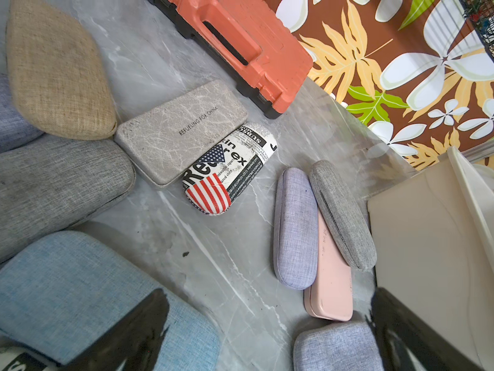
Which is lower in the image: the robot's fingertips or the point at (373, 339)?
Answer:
the point at (373, 339)
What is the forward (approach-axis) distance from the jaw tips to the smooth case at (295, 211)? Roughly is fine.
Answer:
7 inches
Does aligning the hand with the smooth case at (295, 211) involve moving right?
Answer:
yes
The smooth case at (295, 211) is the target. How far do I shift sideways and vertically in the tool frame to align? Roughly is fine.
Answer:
right by 1 inch / down by 3 inches
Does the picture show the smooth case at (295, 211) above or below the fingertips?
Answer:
above
